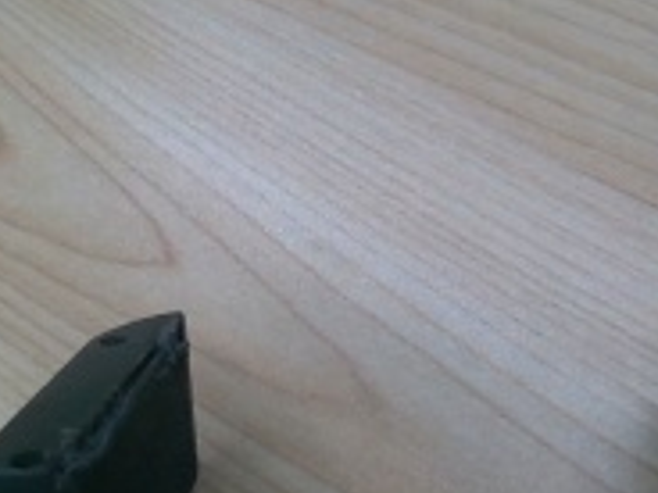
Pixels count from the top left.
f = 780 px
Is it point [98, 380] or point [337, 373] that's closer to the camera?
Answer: point [98, 380]
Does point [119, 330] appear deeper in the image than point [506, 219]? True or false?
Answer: False
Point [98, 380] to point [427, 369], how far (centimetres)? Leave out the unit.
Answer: 5.2
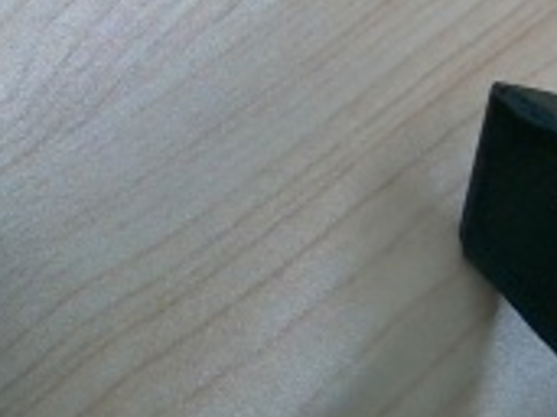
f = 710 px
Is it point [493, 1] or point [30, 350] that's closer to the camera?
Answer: point [30, 350]
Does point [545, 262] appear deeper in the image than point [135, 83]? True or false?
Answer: False
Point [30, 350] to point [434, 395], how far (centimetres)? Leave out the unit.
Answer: 5.3
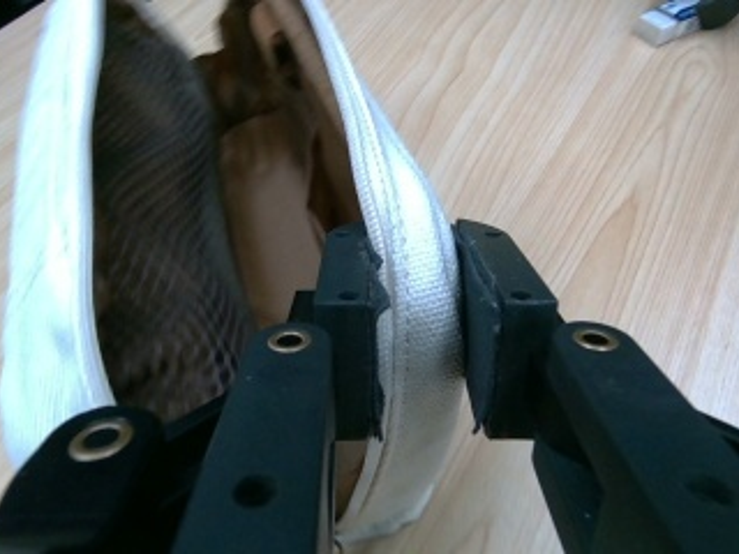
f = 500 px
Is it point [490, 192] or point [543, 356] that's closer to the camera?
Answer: point [543, 356]
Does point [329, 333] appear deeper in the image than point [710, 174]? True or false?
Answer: False
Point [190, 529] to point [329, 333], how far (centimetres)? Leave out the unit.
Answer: 3.7
